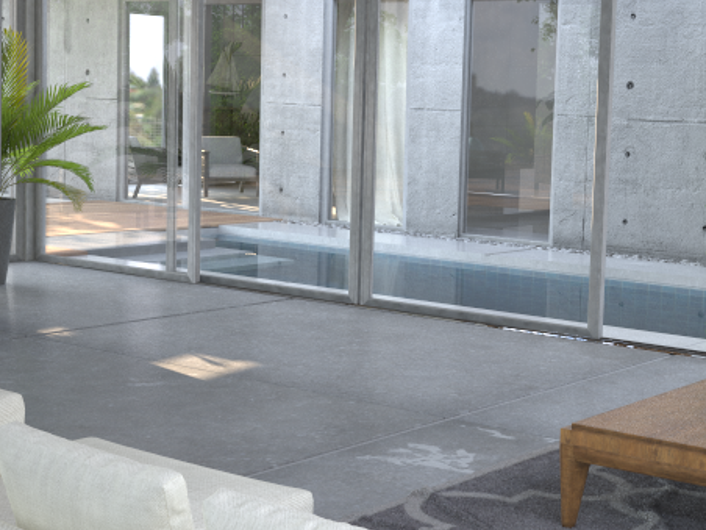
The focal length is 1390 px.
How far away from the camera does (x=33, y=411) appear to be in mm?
6043

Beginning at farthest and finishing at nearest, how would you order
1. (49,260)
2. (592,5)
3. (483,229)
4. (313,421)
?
(49,260) → (483,229) → (592,5) → (313,421)

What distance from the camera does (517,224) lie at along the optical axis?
331 inches

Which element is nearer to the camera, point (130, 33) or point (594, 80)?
point (594, 80)

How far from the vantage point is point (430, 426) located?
19.3 feet

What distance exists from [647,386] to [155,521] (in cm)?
454

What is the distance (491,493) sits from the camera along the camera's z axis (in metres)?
4.86

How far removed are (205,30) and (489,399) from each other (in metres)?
4.57

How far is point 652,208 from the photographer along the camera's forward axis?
40.6 ft

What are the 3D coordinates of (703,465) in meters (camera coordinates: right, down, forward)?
(1.06, 0.61, 4.13)

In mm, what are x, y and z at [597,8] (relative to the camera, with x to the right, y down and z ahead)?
(1420, -1490, 7932)

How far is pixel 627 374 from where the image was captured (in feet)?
23.2

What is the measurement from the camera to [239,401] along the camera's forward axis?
6314 mm

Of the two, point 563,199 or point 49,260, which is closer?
point 563,199

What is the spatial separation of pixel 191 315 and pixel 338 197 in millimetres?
1322

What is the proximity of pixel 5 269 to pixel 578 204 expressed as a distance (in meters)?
4.13

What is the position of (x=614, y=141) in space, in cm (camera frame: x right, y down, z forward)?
(240, -113, 1256)

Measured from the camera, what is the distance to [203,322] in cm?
843

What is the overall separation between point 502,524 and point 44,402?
99.2 inches

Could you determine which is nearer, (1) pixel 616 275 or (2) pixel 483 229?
(2) pixel 483 229

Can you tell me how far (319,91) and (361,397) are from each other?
136 inches

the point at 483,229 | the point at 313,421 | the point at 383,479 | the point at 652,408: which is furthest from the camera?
the point at 483,229

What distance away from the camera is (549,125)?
8211 millimetres
